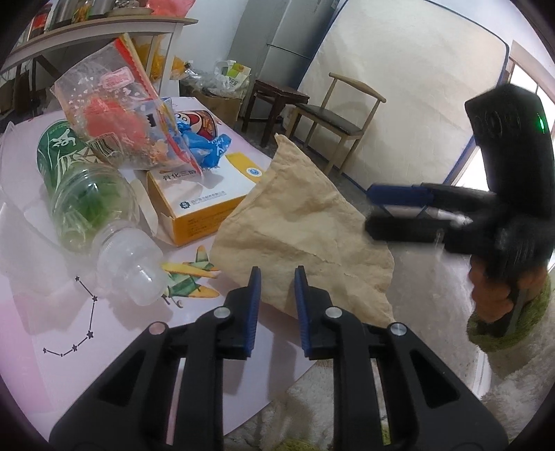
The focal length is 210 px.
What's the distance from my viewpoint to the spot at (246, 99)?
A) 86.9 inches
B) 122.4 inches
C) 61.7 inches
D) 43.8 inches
C
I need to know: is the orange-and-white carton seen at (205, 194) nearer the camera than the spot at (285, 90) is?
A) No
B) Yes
B
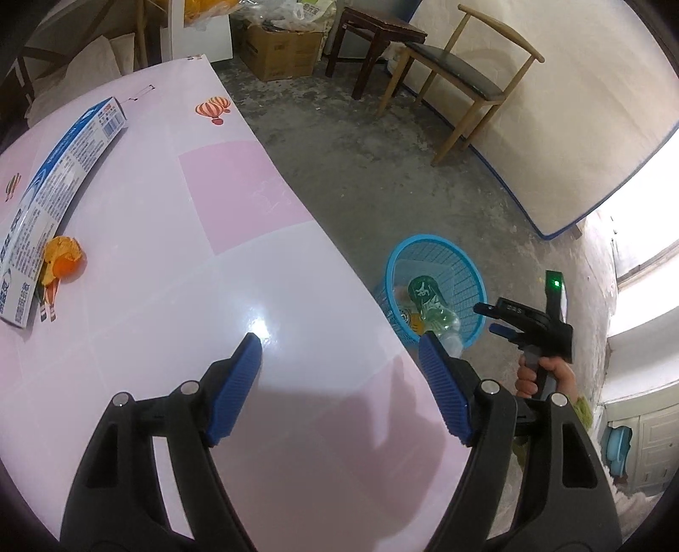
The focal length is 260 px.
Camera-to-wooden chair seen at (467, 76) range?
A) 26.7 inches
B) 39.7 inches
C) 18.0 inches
A
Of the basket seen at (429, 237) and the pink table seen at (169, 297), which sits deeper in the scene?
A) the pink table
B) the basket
B
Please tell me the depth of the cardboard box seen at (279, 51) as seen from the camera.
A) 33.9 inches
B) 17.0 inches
A
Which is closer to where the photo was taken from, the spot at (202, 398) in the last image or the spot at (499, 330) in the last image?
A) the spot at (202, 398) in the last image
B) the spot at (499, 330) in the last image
A
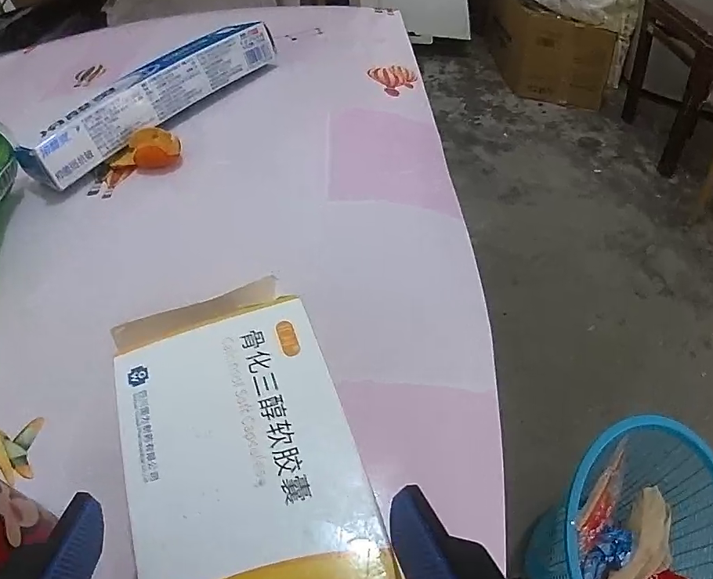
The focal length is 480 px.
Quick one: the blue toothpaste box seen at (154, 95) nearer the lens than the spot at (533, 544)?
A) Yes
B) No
A
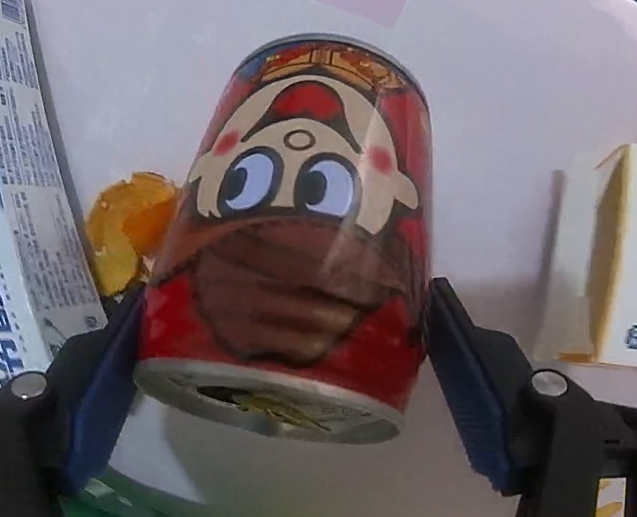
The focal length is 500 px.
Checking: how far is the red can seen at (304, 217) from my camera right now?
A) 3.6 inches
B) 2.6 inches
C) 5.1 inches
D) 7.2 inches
A
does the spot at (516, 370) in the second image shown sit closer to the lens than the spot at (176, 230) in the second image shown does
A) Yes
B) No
B
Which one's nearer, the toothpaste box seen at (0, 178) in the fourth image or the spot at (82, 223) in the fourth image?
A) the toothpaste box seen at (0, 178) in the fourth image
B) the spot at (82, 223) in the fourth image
A
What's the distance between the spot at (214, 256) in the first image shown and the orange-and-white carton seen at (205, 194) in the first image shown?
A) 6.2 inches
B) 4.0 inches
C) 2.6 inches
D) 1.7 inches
C
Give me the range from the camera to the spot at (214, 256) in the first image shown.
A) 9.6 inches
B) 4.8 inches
B
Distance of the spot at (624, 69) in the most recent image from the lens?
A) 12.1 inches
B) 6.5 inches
B
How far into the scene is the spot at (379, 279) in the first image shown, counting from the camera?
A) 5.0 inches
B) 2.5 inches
A
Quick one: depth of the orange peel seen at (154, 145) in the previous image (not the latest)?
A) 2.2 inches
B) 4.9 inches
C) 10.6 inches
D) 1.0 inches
C
